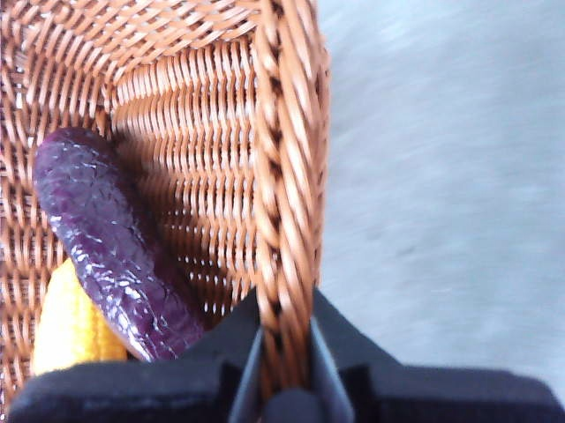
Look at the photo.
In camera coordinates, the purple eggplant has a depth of 0.182 meters.
